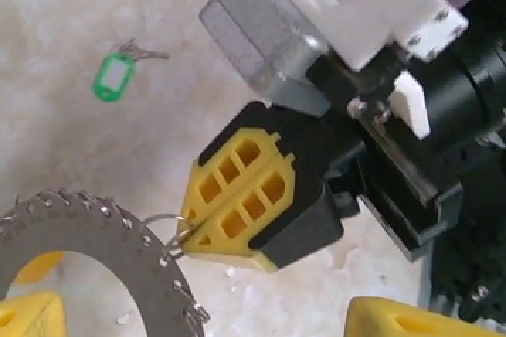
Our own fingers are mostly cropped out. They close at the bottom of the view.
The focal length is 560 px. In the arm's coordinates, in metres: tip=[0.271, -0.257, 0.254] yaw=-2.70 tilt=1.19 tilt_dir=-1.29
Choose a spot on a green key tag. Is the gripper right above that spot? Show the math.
Green key tag: pixel (115, 72)
Going straight down, the gripper lands: below the image
Error right in the image ≈ 0.016 m
Error up in the image ≈ 0.275 m
Image right, in the arm's axes = (cos(yaw), sin(yaw)) = (cos(-2.70), sin(-2.70)) = (-0.904, -0.427)
Image up, in the arm's axes = (-sin(yaw), cos(yaw)) = (0.427, -0.904)
Move = error right × image right + error up × image up = 0.016 × (-0.904, -0.427) + 0.275 × (0.427, -0.904) = (0.103, -0.255) m
Target = tip + move = (0.271, -0.257) + (0.103, -0.255) = (0.374, -0.512) m
Distance to move = √(0.103² + (-0.255)²) = 0.275 m
Lined up (within 0.02 m)? 0.275 ≥ 0.02, so no
